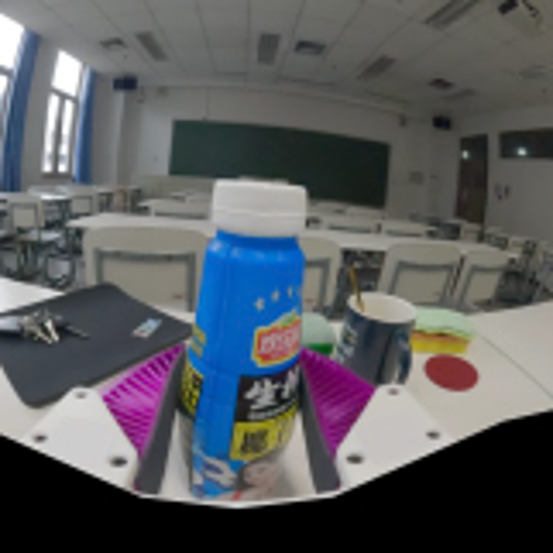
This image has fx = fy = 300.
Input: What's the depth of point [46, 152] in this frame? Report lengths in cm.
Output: Close to 359.4 cm.
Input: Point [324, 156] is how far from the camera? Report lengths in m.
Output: Roughly 5.859 m from the viewpoint.
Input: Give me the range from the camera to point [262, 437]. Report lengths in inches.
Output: 4.9 in from the camera.
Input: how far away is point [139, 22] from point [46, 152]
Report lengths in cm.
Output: approx 273.6 cm
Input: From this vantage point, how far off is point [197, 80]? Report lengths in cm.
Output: Somewhere near 493.9 cm.
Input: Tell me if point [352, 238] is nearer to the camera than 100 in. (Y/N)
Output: Y
